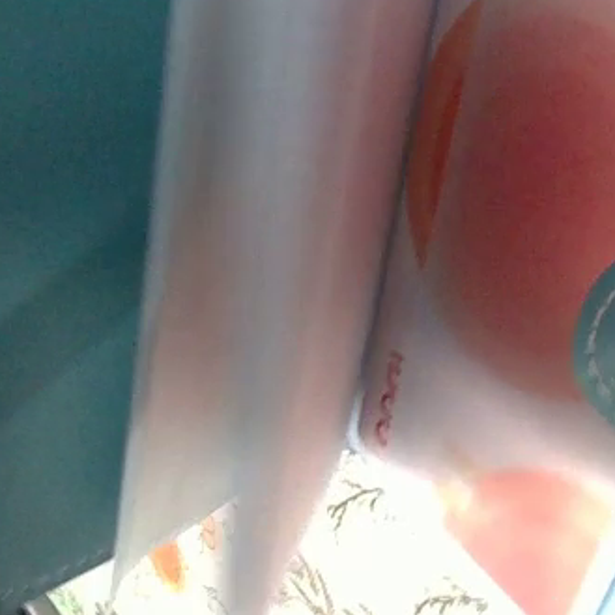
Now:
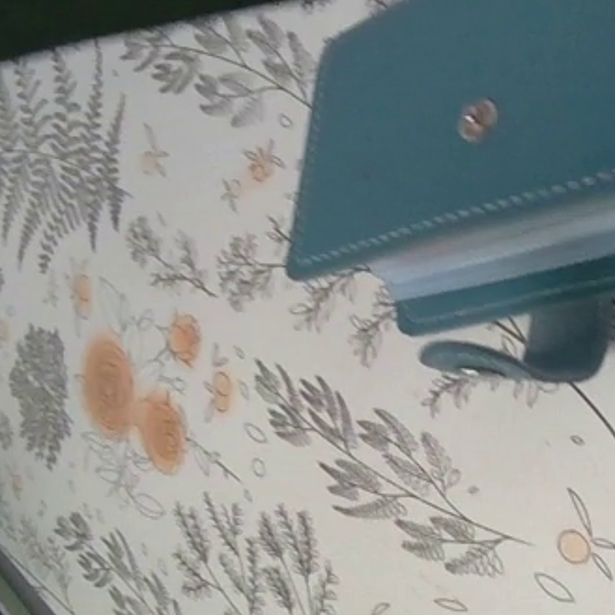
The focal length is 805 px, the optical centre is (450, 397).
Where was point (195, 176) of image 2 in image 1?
hidden
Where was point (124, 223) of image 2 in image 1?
hidden
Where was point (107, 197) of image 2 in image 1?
hidden
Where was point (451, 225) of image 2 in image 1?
moved
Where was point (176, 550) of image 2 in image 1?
out of view
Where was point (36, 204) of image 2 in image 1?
hidden
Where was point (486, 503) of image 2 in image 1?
out of view
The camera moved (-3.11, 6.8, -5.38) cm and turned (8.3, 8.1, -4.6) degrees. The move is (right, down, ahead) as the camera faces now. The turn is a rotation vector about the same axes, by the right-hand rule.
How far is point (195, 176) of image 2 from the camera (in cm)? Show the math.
Match in image 1: hidden, so can't triangulate
Estimated depth: about 27.2 cm
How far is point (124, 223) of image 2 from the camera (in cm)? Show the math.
Match in image 1: hidden, so can't triangulate
Estimated depth: about 30.2 cm
